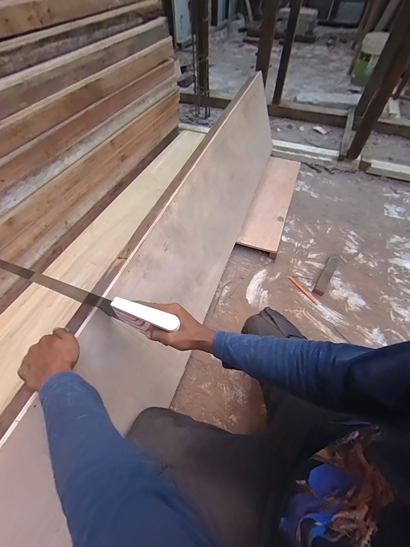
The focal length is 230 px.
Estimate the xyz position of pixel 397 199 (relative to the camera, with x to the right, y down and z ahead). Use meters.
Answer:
(1.101, -0.421, 1.342)

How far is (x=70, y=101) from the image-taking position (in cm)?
86.5

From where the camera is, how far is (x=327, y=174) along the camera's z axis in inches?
58.46

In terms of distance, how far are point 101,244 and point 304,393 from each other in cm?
92.5

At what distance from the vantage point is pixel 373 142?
175.9cm

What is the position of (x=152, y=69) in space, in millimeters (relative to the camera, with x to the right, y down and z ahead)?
(-270, -1050, 1209)

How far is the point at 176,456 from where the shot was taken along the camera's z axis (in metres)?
0.483

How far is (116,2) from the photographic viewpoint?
946mm

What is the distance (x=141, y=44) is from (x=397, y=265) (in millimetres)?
1576

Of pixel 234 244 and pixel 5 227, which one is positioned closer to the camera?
pixel 5 227

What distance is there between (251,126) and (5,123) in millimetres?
1002

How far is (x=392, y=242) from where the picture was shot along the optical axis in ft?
3.783

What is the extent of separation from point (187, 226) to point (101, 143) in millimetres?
643

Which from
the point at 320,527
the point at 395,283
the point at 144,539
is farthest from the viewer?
the point at 395,283

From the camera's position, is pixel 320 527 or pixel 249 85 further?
pixel 249 85

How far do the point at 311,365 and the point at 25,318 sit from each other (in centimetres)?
90.8

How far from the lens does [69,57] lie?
2.717 feet

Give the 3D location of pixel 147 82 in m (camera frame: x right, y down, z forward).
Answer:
(-0.289, -0.968, 1.192)

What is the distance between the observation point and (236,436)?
1.663ft

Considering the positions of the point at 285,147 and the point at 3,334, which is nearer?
the point at 3,334

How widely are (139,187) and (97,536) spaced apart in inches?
50.76

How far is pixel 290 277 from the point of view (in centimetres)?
102.7

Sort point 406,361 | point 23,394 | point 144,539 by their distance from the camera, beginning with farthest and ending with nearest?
point 23,394
point 406,361
point 144,539
